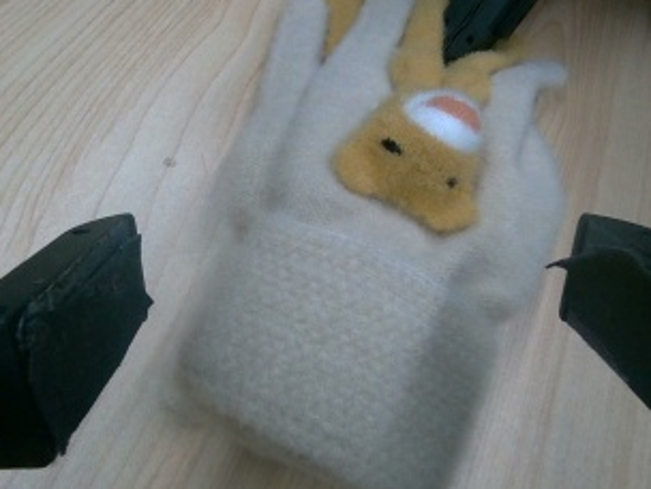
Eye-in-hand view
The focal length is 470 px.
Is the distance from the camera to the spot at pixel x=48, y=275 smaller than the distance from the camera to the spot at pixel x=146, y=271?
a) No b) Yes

b) Yes

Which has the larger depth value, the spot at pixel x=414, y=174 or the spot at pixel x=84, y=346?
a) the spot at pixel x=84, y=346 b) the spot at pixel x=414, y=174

b) the spot at pixel x=414, y=174

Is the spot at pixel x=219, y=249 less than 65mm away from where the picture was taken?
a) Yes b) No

b) No

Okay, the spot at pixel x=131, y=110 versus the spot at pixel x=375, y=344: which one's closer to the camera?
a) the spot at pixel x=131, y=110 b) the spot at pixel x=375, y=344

b) the spot at pixel x=375, y=344

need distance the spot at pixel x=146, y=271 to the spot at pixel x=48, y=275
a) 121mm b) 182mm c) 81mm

c) 81mm

